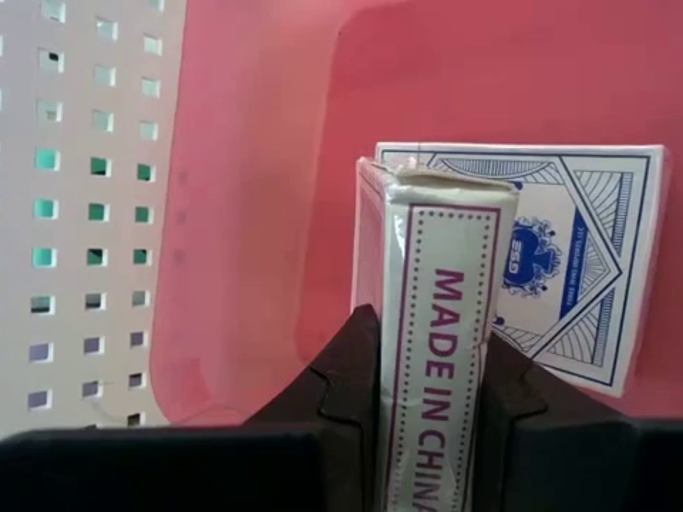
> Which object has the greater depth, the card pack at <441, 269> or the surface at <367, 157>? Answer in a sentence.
Of the card pack at <441, 269> and the surface at <367, 157>, the one farther from the camera is the surface at <367, 157>.
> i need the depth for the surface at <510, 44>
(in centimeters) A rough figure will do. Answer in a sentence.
The depth of the surface at <510, 44> is 15 cm.
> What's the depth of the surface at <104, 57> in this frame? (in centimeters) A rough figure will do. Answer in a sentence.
The surface at <104, 57> is at a depth of 21 cm.
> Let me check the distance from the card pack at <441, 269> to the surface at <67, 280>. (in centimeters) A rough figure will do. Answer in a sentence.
The direct distance between the card pack at <441, 269> and the surface at <67, 280> works out to 19 cm.
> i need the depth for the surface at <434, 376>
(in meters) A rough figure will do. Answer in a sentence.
From the lens, the surface at <434, 376> is about 0.07 m away.
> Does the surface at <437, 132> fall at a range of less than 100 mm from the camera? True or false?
false
